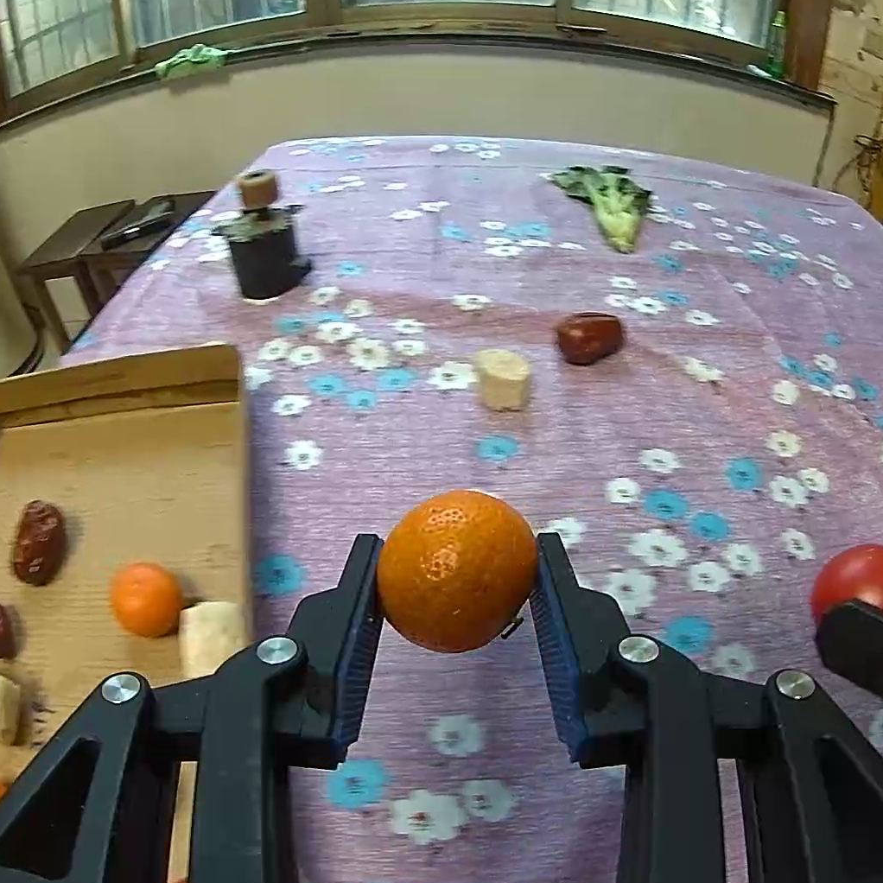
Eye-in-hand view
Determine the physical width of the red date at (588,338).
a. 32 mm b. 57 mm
a
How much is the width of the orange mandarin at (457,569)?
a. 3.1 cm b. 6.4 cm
a
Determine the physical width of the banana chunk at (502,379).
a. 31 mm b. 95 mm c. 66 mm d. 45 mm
a
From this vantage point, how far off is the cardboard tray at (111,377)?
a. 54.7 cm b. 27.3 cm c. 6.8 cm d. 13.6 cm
b
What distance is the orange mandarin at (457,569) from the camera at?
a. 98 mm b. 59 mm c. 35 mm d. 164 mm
a
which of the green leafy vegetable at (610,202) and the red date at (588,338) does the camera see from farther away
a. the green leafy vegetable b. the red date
a
